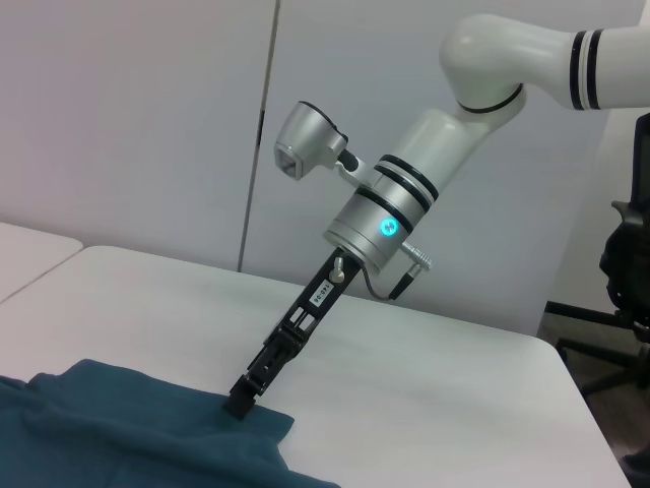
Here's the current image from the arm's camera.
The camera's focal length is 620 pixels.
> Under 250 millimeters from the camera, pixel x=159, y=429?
nope
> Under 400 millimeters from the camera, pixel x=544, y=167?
nope
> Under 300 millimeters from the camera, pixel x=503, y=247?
nope
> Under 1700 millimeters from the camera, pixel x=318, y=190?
yep
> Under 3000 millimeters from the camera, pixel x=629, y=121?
yep
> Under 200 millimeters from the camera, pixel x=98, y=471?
nope
